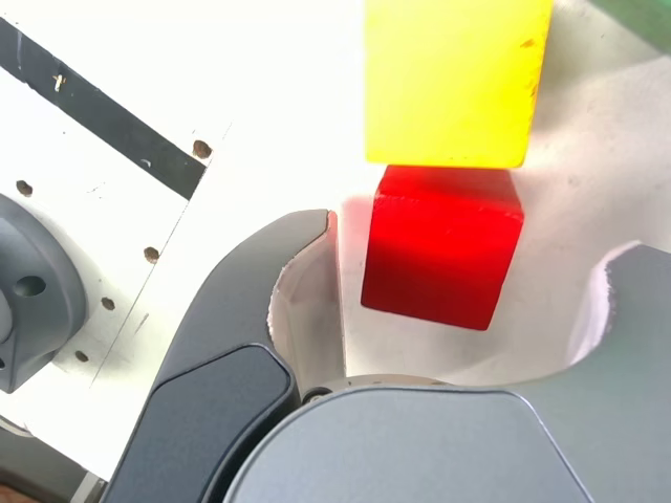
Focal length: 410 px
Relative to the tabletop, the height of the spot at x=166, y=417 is 11.1 cm.
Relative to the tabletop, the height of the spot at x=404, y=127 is 4.0 cm.
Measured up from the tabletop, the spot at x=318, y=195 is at 0.0 cm.
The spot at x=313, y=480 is 11.8 cm above the tabletop.
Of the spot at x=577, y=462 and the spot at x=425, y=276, the spot at x=577, y=462 is higher.
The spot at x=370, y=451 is 11.3 cm above the tabletop.
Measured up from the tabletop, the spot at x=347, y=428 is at 11.0 cm.
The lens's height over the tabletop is 14.6 cm.
